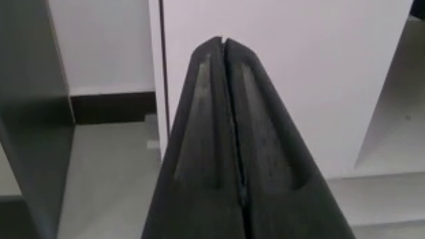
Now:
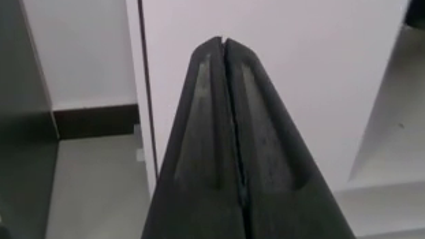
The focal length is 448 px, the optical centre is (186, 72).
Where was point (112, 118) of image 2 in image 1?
[127, 105]
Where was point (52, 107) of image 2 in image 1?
[70, 92]
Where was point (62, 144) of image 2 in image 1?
[77, 128]
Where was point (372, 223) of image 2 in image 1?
[376, 213]
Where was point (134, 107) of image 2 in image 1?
[151, 94]
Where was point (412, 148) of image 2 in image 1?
[417, 139]
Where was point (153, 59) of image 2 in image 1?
[170, 43]
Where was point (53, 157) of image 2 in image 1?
[69, 141]
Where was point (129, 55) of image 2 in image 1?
[144, 43]
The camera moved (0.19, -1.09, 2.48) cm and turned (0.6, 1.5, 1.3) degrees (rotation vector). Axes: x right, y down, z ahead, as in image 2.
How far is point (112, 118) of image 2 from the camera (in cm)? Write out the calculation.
Match in image 1: (127, 105)
Lens distortion: small
Corrected for the turn = (127, 105) rotated by (-0.6, -1.5, -1.3) degrees = (116, 111)
Disparity in y = 111 - 118 = -7 px, too small to triangulate
Depth by eye ≈ 85.1 cm
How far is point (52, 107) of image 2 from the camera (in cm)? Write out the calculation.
Match in image 1: (70, 92)
Lens distortion: small
Corrected for the turn = (70, 92) rotated by (-0.6, -1.5, -1.3) degrees = (58, 100)
Disparity in y = 100 - 107 = -7 px, too small to triangulate
Depth by eye ≈ 81.9 cm
